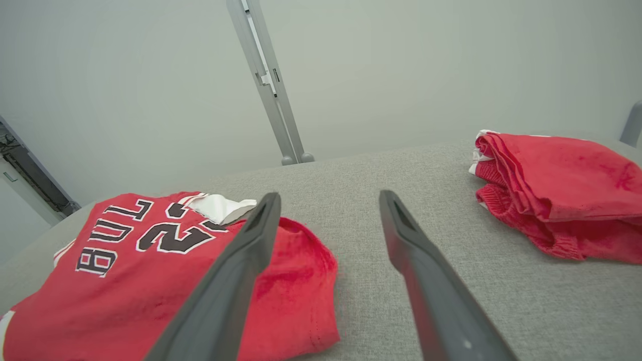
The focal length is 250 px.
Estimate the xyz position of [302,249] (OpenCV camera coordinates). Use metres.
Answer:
(-0.017, 0.068, 0.235)

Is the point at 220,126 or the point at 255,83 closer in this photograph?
the point at 255,83

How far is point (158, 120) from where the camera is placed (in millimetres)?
814

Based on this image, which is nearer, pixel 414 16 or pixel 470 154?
pixel 470 154

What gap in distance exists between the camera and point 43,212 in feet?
2.667

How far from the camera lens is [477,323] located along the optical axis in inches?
2.26

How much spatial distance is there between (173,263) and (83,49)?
90.0 centimetres

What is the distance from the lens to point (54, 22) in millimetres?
681

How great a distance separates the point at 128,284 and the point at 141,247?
0.037 m

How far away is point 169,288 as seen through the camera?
0.691 feet

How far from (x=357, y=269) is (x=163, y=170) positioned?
940mm

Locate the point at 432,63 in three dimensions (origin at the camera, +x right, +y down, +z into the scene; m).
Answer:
(0.284, -0.291, 0.622)

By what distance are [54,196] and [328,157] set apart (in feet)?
3.942

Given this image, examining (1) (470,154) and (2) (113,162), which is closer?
(1) (470,154)

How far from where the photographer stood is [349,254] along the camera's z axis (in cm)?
24.5

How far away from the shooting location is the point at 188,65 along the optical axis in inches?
27.87

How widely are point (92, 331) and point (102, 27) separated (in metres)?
0.855

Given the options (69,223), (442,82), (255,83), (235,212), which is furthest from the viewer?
(255,83)

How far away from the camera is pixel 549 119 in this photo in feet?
2.124

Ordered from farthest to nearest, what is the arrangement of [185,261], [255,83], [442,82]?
[255,83]
[442,82]
[185,261]

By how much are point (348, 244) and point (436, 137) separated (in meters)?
0.589

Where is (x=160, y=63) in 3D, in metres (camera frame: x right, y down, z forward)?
(-0.468, -0.337, 0.713)

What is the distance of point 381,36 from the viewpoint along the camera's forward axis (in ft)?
1.989
